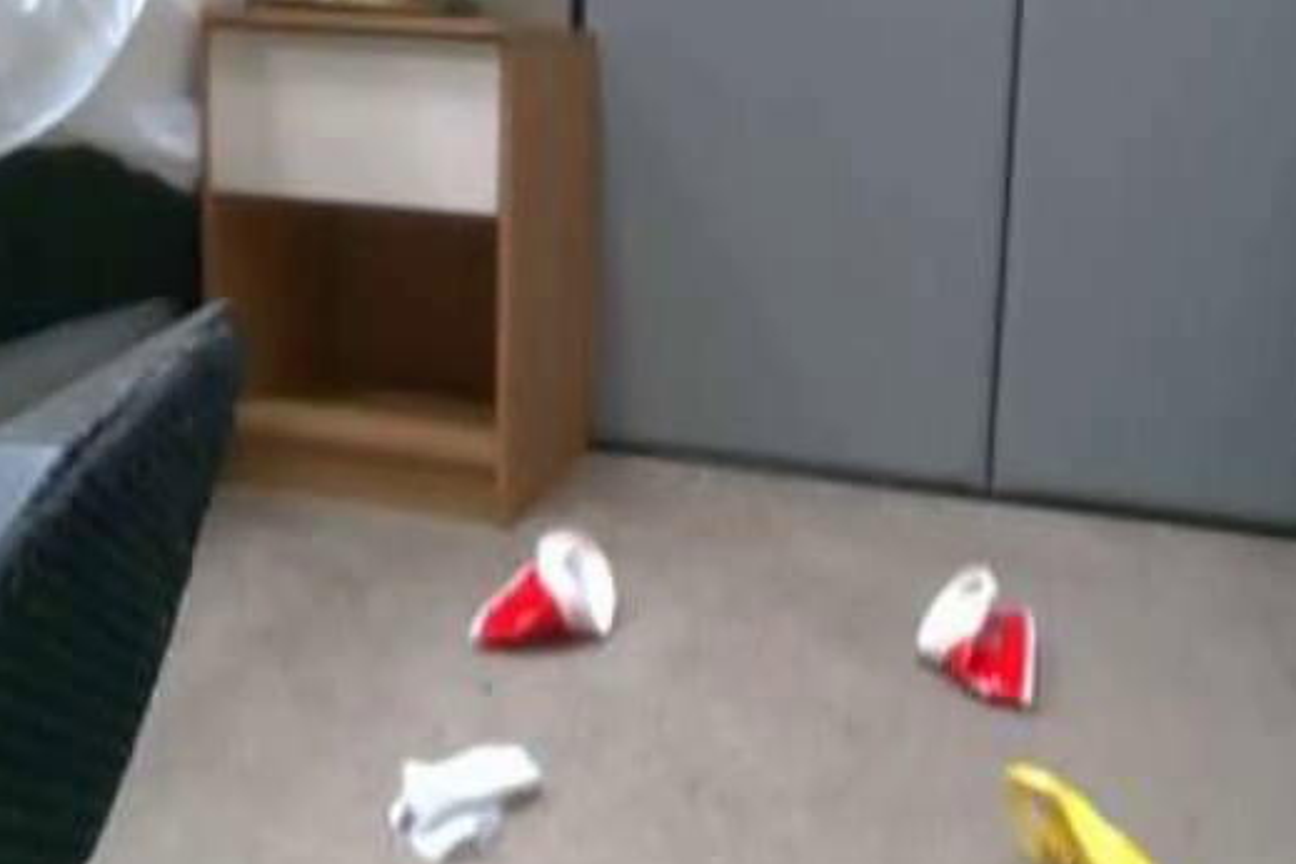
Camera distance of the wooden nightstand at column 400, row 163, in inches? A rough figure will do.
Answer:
55in from the camera.
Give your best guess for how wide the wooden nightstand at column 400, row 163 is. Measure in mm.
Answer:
It measures about 499mm.
